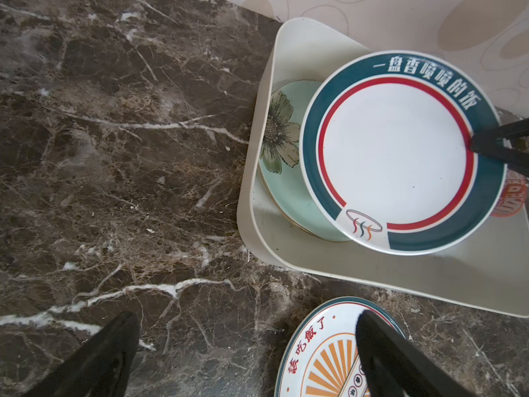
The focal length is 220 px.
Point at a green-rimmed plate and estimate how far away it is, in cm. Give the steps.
Location: (399, 184)
Edge pixels: (385, 51), (416, 254)
Size in the image = sqrt((416 - 385)^2 + (254 - 51)^2) = 205 px
True size ≈ 17.9 cm
Distance = focal length * true size / size in the image = 220 * 17.9 / 205 = 19.2 cm
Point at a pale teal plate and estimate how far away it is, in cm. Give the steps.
Location: (280, 171)
Edge pixels: (282, 87), (309, 233)
Size in the image = sqrt((309 - 282)^2 + (233 - 87)^2) = 148 px
True size ≈ 17.0 cm
Distance = focal length * true size / size in the image = 220 * 17.0 / 148 = 25.3 cm
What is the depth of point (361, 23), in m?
0.363
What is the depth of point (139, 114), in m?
0.244
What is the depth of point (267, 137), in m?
0.265
